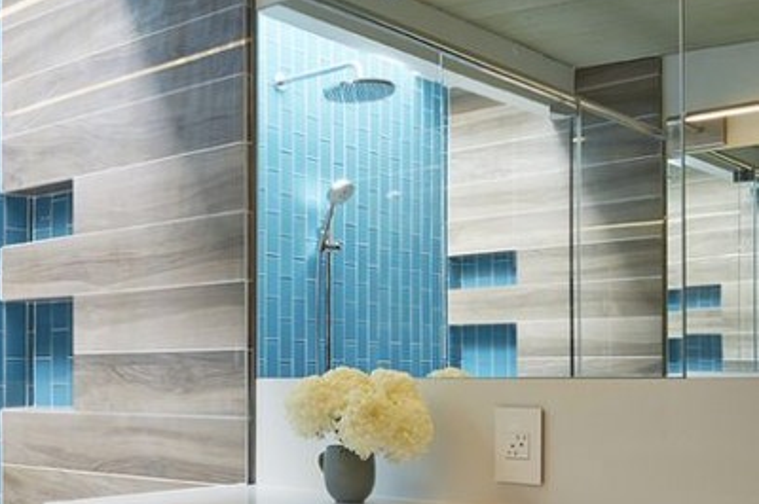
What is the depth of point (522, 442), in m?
1.942
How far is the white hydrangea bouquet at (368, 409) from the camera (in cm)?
195.2
